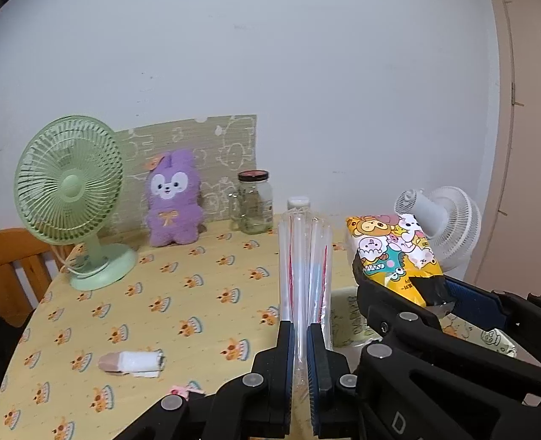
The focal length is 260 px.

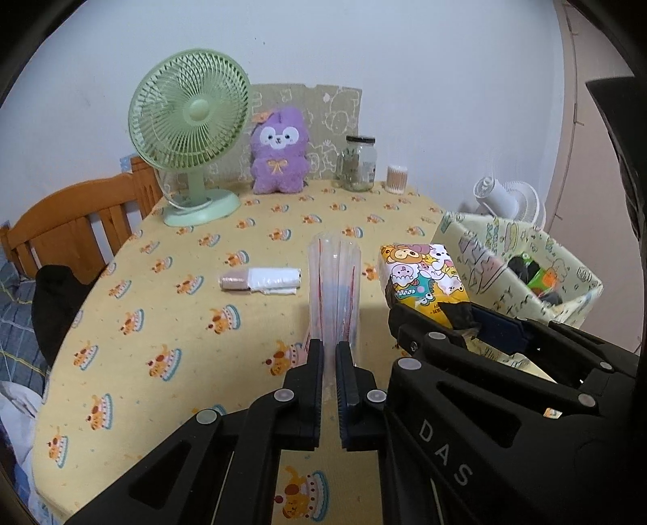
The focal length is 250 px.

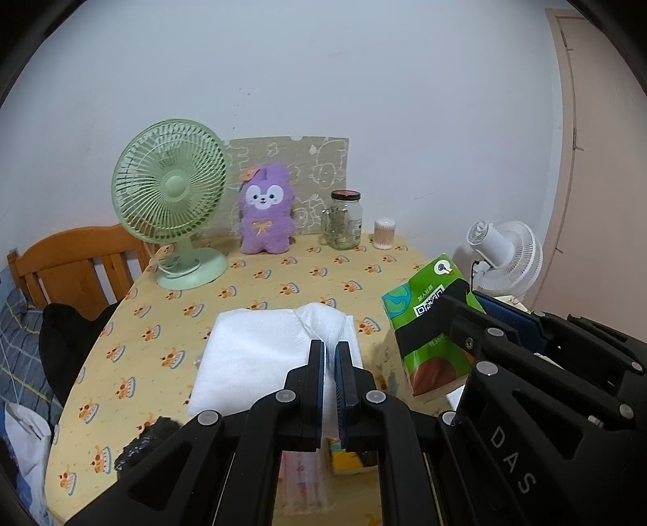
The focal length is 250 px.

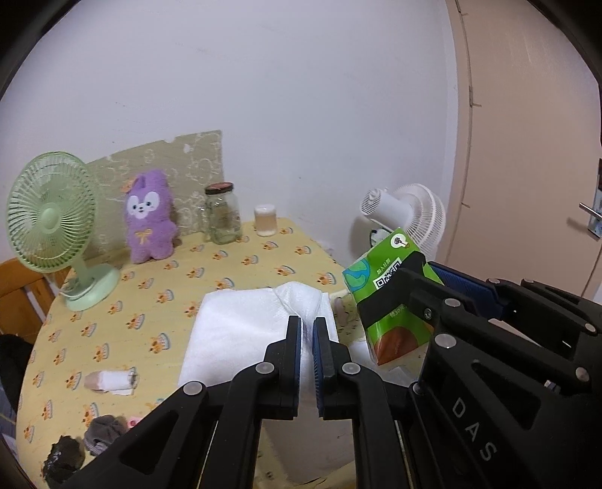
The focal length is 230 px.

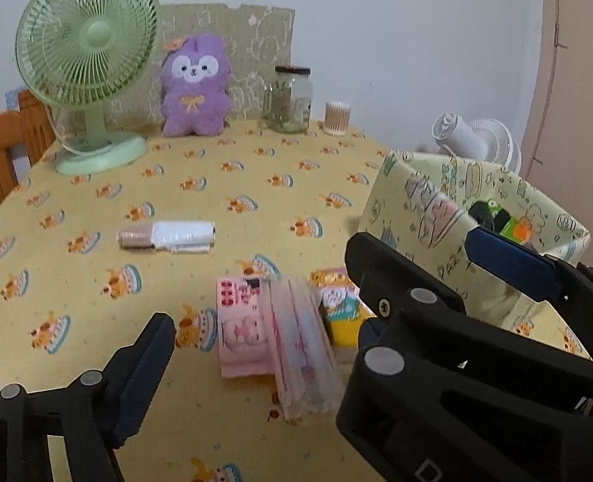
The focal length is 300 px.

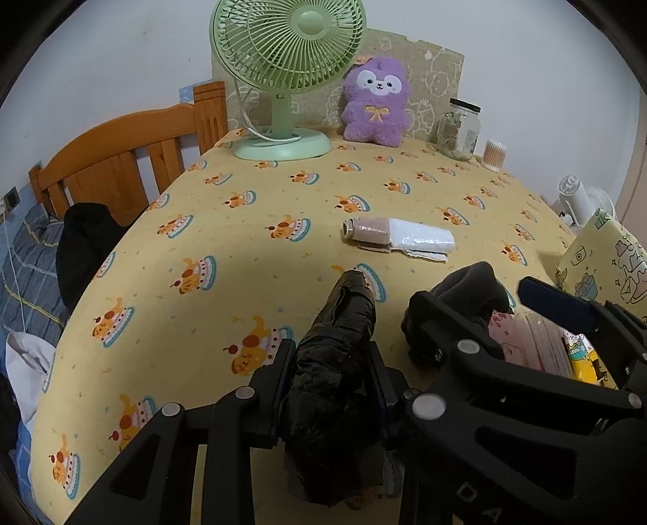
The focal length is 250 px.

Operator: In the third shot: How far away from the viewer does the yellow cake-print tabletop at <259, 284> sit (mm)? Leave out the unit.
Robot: 471
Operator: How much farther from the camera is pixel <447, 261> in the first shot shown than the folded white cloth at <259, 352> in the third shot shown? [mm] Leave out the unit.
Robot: 480
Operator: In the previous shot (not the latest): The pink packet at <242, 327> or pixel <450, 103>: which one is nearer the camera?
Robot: pink packet at <242, 327>
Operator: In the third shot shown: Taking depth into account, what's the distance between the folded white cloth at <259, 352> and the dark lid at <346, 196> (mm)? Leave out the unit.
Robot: 495
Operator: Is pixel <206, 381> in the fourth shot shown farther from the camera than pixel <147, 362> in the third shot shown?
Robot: No.
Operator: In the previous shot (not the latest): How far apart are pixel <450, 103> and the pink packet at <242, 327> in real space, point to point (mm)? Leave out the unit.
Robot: 959
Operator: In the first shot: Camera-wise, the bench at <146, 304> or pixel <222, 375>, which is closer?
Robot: pixel <222, 375>
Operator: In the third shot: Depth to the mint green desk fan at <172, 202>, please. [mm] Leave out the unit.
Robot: 326
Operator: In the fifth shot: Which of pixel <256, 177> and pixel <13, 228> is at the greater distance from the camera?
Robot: pixel <256, 177>
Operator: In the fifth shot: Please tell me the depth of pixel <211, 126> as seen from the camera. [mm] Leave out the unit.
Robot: 532
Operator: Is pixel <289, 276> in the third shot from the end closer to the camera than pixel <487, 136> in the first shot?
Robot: Yes.
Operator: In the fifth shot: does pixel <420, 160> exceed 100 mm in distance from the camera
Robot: Yes.
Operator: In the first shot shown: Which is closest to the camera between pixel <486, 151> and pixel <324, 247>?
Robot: pixel <324, 247>
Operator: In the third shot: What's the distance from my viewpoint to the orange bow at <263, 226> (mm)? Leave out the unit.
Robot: 551
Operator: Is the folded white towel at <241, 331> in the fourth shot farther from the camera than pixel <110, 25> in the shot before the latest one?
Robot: No.
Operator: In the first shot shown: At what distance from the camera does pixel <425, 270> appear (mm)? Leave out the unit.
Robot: 119
